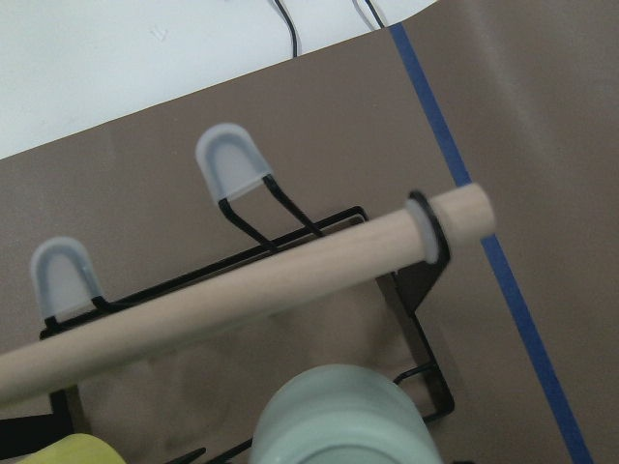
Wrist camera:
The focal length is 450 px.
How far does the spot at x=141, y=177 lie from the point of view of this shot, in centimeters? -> 32.9 cm.
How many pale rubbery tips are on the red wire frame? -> The wire frame is black, not red, and two pale tips can be seen on it.
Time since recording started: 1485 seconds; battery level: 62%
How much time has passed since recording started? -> 1485 seconds have passed since recording started.
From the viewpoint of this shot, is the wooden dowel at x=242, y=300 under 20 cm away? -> Yes.
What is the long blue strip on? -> The long blue strip is on the brown surface.
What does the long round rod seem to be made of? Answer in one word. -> Wood
